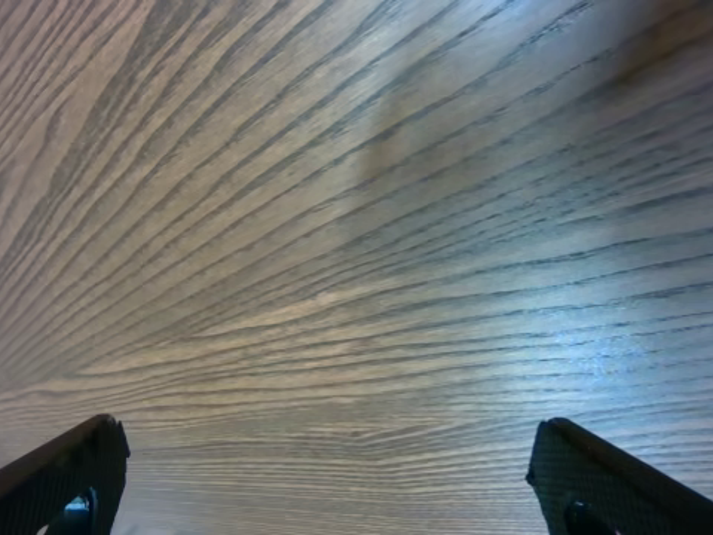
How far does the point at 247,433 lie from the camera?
0.883 feet

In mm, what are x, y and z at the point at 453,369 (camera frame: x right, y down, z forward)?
(37, 39, 187)

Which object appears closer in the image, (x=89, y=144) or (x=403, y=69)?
(x=403, y=69)

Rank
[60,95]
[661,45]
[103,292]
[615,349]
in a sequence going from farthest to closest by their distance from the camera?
[103,292] → [60,95] → [615,349] → [661,45]

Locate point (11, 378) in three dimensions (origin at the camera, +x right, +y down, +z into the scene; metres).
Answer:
(-0.278, 0.089, 0.370)

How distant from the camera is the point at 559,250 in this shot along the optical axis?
0.485 ft

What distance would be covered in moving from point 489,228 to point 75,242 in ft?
0.68

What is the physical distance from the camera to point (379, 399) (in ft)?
0.69

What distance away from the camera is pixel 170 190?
0.646 feet

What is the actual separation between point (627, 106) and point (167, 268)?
7.51 inches

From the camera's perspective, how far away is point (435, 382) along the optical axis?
19.4 centimetres

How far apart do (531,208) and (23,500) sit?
0.446 ft

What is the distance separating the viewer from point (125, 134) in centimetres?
19.1

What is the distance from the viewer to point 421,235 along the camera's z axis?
16.3cm

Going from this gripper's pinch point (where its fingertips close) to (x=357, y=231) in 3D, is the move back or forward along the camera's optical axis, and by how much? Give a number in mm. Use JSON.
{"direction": "forward", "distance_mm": 77}

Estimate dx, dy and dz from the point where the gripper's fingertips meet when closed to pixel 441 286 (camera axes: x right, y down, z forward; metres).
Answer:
(0.035, -0.028, 0.076)

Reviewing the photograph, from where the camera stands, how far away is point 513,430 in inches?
7.53

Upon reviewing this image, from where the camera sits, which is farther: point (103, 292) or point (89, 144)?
point (103, 292)

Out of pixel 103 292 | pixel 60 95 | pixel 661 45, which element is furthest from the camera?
pixel 103 292

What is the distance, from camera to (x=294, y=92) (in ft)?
0.51

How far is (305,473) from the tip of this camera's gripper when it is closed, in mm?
190

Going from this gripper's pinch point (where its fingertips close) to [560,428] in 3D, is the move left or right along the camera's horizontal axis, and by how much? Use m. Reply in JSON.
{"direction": "right", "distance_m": 0.042}

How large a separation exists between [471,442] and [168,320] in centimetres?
15.7

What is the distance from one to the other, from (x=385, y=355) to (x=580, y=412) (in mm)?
73

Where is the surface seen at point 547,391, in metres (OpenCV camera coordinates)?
(0.068, 0.044, 0.176)

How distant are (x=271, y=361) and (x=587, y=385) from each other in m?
0.13

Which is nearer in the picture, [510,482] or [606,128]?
[606,128]
